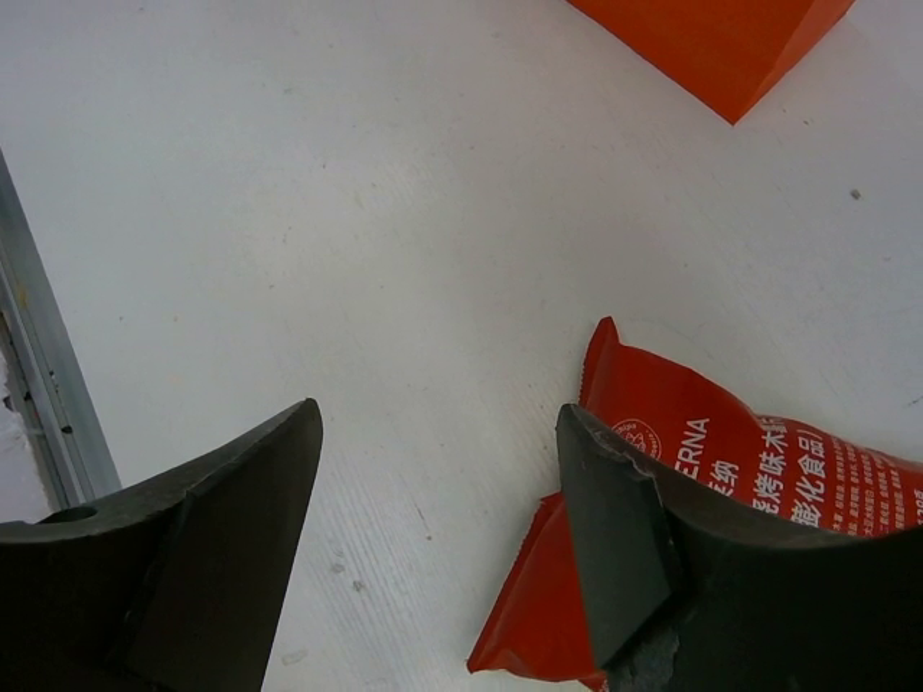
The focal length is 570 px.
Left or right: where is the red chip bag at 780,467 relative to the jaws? Right
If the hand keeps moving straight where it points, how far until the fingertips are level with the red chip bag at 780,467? Roughly 0.033 m
